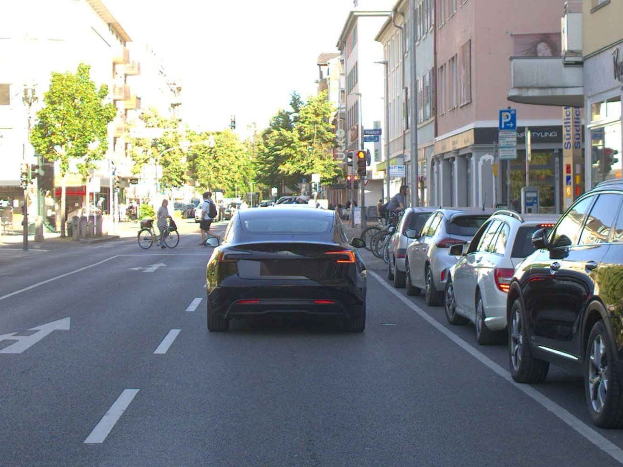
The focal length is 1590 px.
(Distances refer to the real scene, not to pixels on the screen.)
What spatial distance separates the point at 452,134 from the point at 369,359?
49.5m

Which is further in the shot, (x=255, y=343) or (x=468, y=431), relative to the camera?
(x=255, y=343)

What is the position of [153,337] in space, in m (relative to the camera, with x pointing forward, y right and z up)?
(18.07, -1.79, -1.17)

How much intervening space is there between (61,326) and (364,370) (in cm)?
582

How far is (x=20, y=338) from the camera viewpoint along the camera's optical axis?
17.9 m

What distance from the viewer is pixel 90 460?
9445mm

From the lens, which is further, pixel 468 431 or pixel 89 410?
pixel 89 410

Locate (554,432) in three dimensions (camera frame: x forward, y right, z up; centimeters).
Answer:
(1077, 164, -133)

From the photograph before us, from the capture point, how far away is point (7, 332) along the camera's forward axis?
62.4ft

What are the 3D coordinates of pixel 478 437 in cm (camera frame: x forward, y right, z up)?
(1049, 110, -133)

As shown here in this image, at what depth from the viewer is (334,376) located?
1416cm

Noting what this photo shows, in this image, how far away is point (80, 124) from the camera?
70305mm

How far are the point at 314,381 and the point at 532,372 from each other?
1.86 meters

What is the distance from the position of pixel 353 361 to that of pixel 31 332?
4.80 metres

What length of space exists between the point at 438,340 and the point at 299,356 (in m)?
2.47

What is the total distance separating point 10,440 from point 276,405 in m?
2.51

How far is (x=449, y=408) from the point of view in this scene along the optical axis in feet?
39.3

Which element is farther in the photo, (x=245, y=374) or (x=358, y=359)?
(x=358, y=359)

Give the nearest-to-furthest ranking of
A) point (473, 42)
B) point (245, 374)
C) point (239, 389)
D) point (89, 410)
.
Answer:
point (89, 410) → point (239, 389) → point (245, 374) → point (473, 42)

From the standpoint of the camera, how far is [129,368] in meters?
14.8

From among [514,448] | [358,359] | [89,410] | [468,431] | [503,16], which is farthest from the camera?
[503,16]

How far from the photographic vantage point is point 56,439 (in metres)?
10.2

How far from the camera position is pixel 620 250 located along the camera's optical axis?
430 inches
